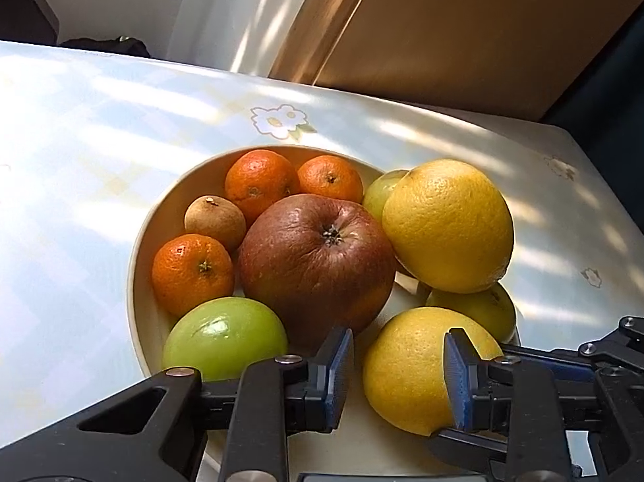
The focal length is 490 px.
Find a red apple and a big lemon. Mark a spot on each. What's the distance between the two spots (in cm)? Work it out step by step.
Red apple: at (318, 259), depth ~ 18.6 cm
Big lemon: at (446, 220), depth ~ 20.6 cm
Gap across the image ~ 5.3 cm
Depth gap = 20.6 - 18.6 = 2.0 cm
Total distance = sqrt(gap across the image**2 + depth gap**2) = sqrt(5.3**2 + 2.0**2) = 5.7 cm
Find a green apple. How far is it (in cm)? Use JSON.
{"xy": [227, 333], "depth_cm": 15.9}
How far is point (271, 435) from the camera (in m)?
0.074
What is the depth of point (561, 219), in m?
0.430
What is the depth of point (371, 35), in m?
0.388
